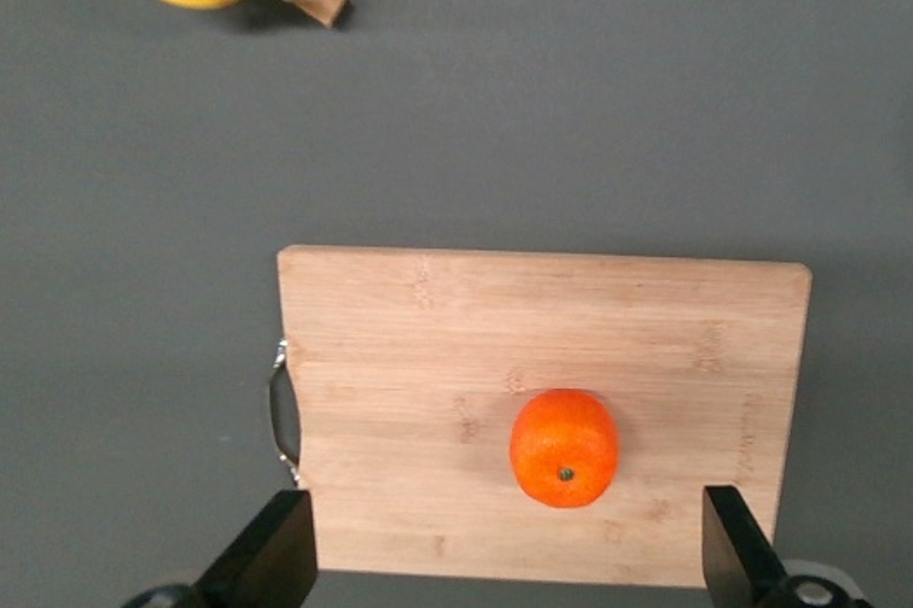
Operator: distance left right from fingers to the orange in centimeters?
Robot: right by 1.7cm
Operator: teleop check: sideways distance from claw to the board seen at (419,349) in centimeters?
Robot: left by 7.7cm
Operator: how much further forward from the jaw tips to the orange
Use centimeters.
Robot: 22.3cm
